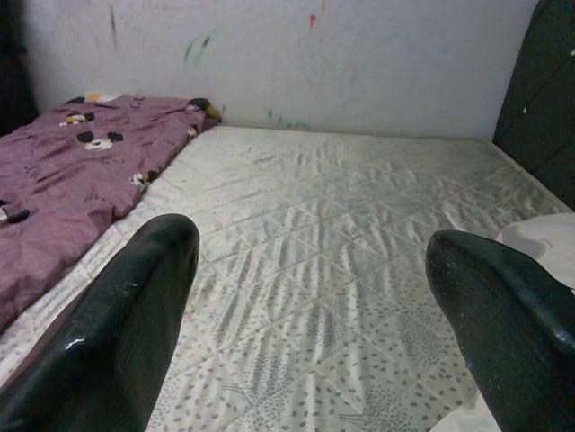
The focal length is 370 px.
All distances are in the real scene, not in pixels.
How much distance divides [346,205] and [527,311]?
0.867 metres

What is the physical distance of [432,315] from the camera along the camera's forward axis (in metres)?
0.609

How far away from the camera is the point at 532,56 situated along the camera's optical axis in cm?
113.6

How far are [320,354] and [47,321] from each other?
0.425m

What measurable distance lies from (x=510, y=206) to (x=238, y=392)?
0.833m

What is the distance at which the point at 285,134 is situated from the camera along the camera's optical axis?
136.6 centimetres

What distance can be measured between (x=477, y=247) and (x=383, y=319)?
55.1 cm

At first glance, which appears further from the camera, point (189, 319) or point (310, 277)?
point (310, 277)

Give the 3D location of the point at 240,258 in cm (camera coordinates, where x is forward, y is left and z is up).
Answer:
(72.1, 10.1, -8.2)

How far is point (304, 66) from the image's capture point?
4.329 feet

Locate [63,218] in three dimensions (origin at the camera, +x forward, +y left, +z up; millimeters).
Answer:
(785, 491, -3)

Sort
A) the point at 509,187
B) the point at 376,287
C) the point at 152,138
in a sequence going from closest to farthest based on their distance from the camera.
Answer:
the point at 376,287, the point at 509,187, the point at 152,138

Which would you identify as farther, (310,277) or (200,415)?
(310,277)

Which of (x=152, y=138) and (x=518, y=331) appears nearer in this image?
(x=518, y=331)

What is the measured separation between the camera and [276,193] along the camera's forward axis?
3.166ft

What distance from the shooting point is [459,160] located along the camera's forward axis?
3.927 ft

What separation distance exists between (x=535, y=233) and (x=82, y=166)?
108.4 cm

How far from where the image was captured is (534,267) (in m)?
0.070

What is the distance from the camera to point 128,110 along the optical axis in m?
1.351

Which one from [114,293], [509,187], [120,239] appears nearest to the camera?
[114,293]

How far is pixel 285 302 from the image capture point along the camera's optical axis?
0.621 meters

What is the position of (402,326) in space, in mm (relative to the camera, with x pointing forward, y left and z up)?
(587, -177, -175)

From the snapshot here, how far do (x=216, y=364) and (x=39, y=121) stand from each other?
4.008 ft
